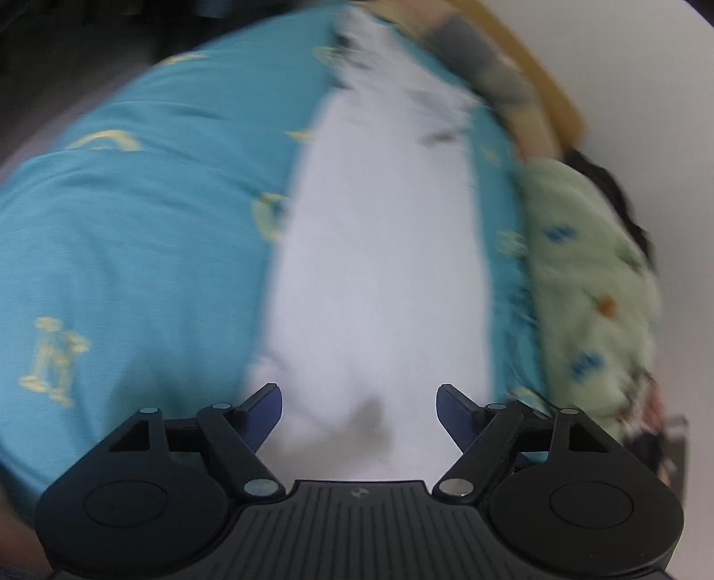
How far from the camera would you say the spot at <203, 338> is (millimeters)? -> I'd estimate 192 mm.
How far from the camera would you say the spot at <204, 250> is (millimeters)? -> I'd estimate 206 mm.
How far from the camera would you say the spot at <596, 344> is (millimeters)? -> I'd estimate 422 mm.
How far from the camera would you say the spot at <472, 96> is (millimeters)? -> I'd estimate 642 mm.
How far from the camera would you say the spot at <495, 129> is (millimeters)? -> I'd estimate 663 mm.
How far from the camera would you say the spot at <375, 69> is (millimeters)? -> I'd estimate 374 mm.
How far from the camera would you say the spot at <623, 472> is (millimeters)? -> The depth is 51 mm.
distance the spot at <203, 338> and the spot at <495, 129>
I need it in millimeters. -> They're about 778 mm apart.
